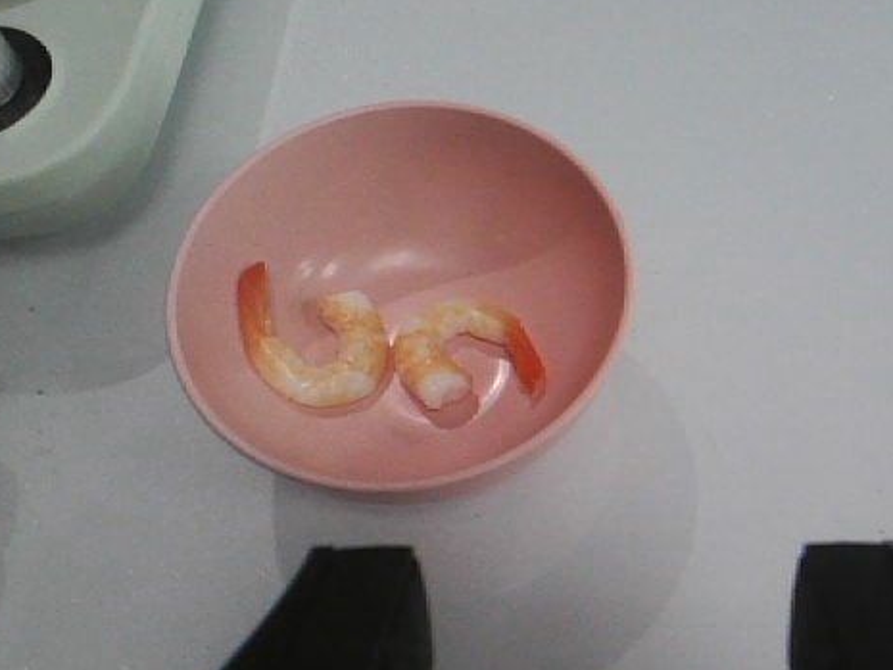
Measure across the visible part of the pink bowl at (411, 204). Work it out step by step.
True size: about 13.2 cm
Edges: (168, 298), (628, 298)
Size in pixels = 628 - 168 = 460 px
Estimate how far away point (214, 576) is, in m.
0.30
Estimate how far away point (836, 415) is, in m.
0.32
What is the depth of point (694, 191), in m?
0.37
